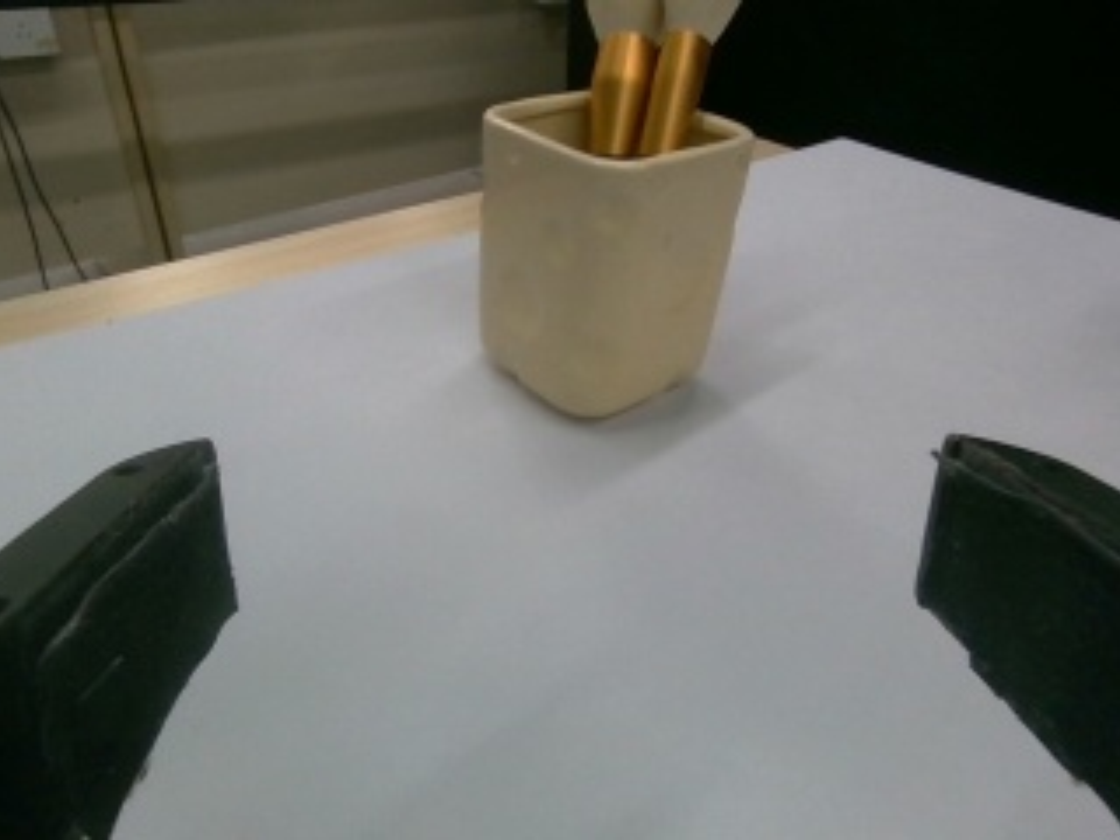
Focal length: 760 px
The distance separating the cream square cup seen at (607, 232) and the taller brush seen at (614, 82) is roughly 79 mm.
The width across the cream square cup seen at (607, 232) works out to 96 mm.
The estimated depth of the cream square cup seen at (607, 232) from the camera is 256 mm.
